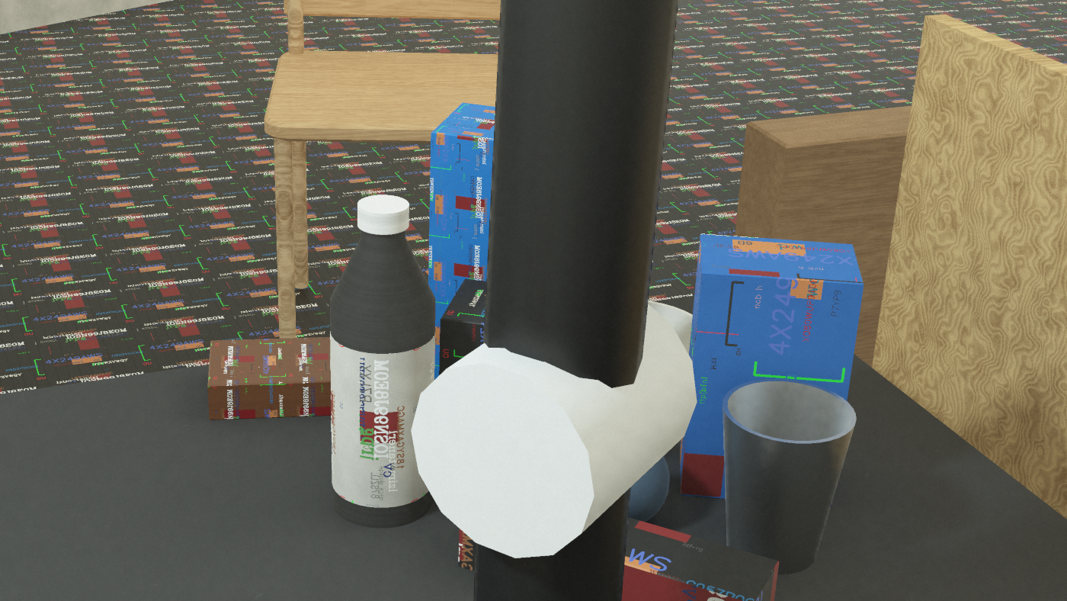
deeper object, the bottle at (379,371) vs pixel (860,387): pixel (860,387)
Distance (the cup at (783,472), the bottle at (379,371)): 24.1 cm
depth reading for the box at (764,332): 96.2 cm
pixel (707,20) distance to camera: 494.9 cm
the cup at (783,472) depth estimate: 90.0 cm
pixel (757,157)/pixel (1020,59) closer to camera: pixel (1020,59)
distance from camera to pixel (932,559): 96.2 cm
